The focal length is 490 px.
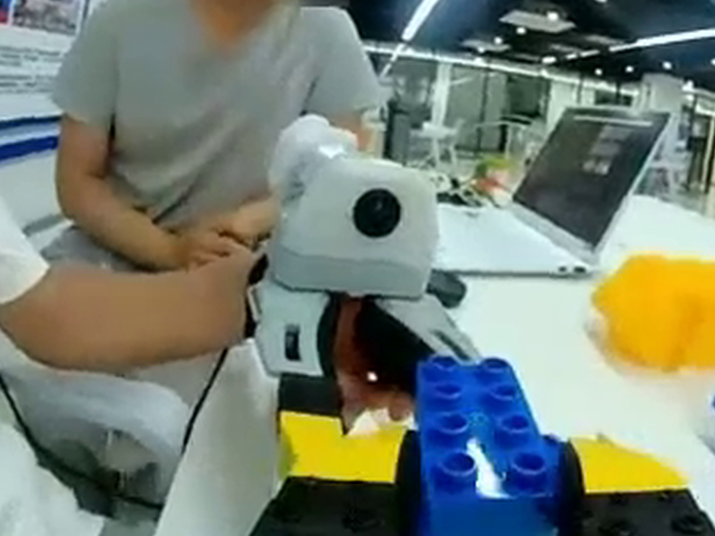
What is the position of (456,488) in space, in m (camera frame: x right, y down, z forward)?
(0.019, 0.048, 0.096)

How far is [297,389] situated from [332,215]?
3.03 inches

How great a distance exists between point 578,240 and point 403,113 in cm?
73.6

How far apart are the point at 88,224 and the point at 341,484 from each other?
658mm

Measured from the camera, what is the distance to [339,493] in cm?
8.4

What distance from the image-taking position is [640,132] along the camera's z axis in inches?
22.47

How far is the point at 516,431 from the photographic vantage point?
10.7 centimetres

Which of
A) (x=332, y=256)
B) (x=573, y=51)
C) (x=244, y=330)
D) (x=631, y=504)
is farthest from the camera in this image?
(x=573, y=51)

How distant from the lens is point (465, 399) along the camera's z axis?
4.92 inches

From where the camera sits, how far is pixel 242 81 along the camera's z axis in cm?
63.2

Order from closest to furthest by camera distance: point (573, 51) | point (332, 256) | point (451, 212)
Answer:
point (332, 256), point (451, 212), point (573, 51)

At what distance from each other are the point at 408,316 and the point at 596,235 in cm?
45.9

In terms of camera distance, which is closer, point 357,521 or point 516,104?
point 357,521

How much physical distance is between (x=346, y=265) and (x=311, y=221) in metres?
0.025

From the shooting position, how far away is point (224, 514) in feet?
0.709

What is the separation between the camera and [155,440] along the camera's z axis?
37.7 centimetres

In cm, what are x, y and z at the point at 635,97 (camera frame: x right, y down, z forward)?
(297.2, -184.7, 440.6)

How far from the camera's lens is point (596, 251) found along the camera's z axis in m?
0.570

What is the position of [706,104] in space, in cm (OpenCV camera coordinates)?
(375.6, -175.9, 407.0)

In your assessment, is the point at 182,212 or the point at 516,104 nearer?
the point at 182,212

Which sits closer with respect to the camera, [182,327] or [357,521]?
[357,521]

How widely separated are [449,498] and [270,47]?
65.9 cm

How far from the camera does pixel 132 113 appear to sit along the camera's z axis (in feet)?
1.990
